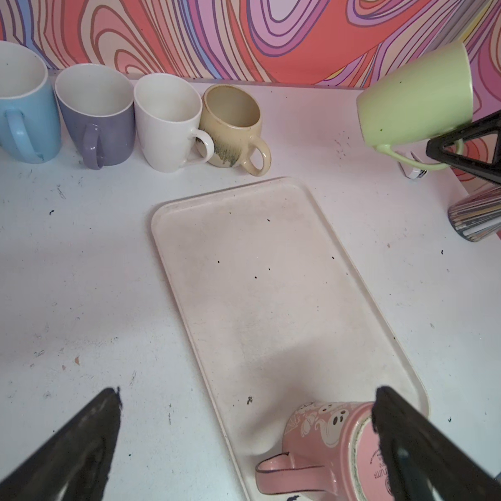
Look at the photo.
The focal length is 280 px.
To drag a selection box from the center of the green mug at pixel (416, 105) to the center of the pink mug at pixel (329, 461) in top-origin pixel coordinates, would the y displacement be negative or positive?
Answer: Positive
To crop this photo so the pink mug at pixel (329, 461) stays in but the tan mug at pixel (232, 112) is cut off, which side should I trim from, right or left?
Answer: Left
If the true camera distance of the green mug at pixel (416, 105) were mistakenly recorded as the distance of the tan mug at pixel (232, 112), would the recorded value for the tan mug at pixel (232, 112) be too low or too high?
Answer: Too low
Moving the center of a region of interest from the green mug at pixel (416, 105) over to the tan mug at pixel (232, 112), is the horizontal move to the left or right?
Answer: Left
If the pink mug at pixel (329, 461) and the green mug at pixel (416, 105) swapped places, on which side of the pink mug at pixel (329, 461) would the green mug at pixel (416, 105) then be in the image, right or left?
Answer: Left
